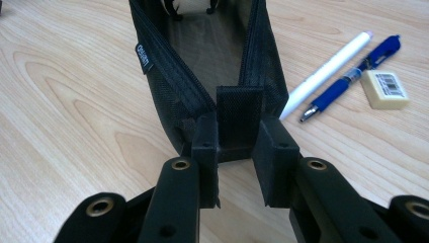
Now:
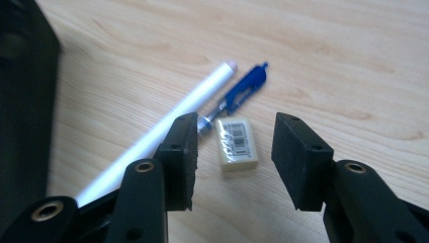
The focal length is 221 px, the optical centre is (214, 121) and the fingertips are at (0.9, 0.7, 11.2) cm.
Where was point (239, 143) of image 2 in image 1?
[391, 87]
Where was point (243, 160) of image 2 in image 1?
[397, 98]
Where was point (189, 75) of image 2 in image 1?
[327, 41]
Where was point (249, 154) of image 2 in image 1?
[402, 95]
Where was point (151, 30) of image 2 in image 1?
[284, 6]
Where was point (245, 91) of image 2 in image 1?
[382, 56]
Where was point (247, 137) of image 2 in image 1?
[397, 84]
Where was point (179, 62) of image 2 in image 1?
[315, 31]
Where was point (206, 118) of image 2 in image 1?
[358, 69]
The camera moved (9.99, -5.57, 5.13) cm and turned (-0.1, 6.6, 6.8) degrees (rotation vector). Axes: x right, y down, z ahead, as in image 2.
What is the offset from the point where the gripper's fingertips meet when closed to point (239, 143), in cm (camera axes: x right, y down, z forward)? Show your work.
Match in image 1: (391, 87)
Lens distortion: small
Corrected for the turn = (391, 87) rotated by (0.1, -6.6, -6.8) degrees = (348, 72)
Disparity in x = 348 - 239 = 109 px
Pixels from centre = 348 - 214 = 134 px
Depth = (focal length * move right - pixels from centre * move ahead) / disparity = (221 * 9.99 - 134 * 5.13) / 109 = (2207.79 - 687.42) / 109 = 1520.37 / 109 = 13.9 cm
Right of the camera = (x - centre x) * depth / focal length = (239 - 214) * 13.9 / 221 = 1.6 cm
Down from the camera = (y - centre y) * depth / focal length = (143 - 121) * 13.9 / 221 = 1.4 cm
Offset = (right, down, depth) - fingertips = (1.6, 1.4, 13.9) - (0.9, 0.7, 11.2) = (0.7, 0.7, 2.7) cm
Would the fingertips close on that exact spot? no
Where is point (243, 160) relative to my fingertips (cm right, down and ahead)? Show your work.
Match in image 1: (397, 98)
Lens distortion: small
Corrected for the turn = (397, 98) rotated by (0.1, -6.6, -6.8) degrees = (354, 81)
Disparity in x = 354 - 243 = 111 px
Pixels from centre = 354 - 214 = 140 px
Depth = (focal length * move right - pixels from centre * move ahead) / disparity = (221 * 9.99 - 140 * 5.13) / 111 = (2207.79 - 718.2) / 111 = 1489.59 / 111 = 13.4 cm
Right of the camera = (x - centre x) * depth / focal length = (243 - 214) * 13.4 / 221 = 1.8 cm
Down from the camera = (y - centre y) * depth / focal length = (160 - 121) * 13.4 / 221 = 2.4 cm
Offset = (right, down, depth) - fingertips = (1.8, 2.4, 13.4) - (0.9, 0.7, 11.2) = (0.9, 1.7, 2.2) cm
Would the fingertips close on that exact spot? no
